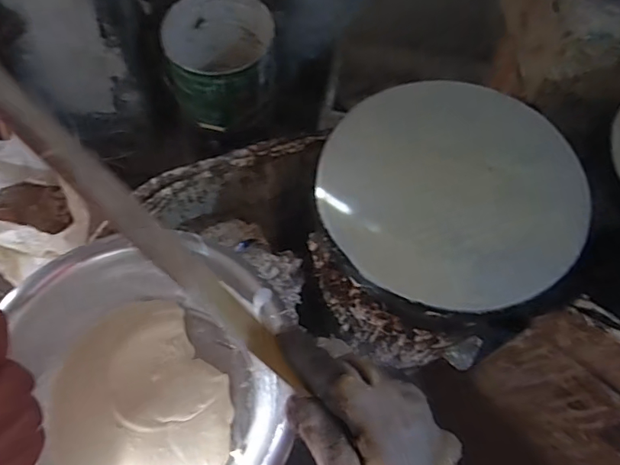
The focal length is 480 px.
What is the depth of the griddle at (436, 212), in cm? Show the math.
Edges: (315, 197), (591, 197)
Physical size ~ 40.1 cm
Apparent size = 591 - 315 = 276 px
Distance = focal length * physical size / apparent size = 480 * 40.1 / 276 = 69.7 cm
